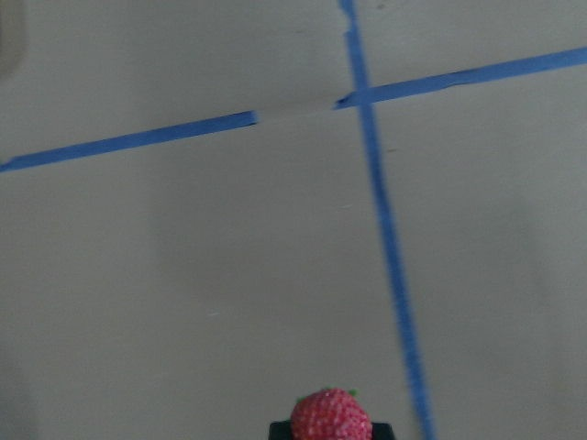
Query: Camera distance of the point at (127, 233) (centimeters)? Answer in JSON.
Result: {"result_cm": 28.9}
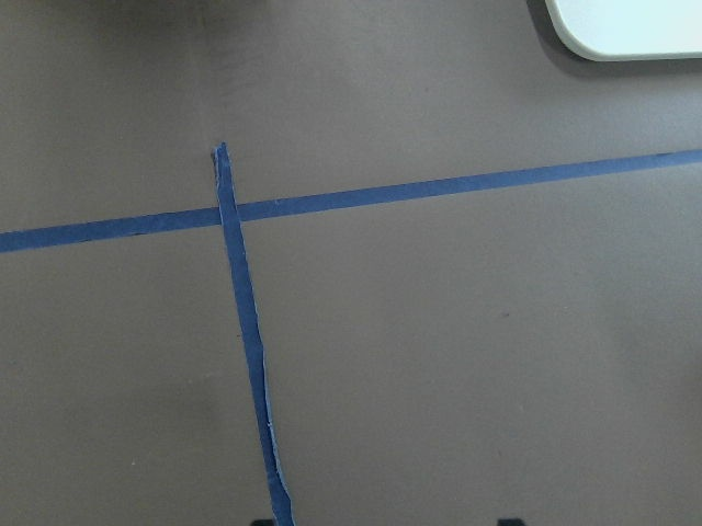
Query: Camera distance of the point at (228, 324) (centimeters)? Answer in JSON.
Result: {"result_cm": 25.8}
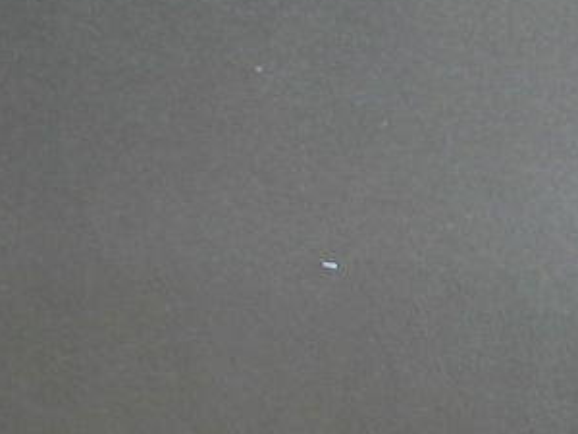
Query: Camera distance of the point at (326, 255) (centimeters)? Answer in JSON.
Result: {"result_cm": 18.2}
